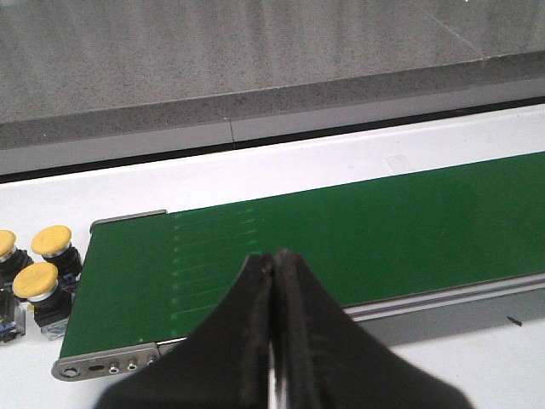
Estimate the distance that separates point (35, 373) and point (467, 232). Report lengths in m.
approx. 0.419 m
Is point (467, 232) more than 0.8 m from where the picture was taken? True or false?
false
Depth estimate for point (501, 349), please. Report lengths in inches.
approx. 14.6 in
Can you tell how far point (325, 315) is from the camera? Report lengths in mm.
approx. 82 mm
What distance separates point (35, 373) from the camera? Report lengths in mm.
approx. 387 mm
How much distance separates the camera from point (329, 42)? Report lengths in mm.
approx. 694 mm
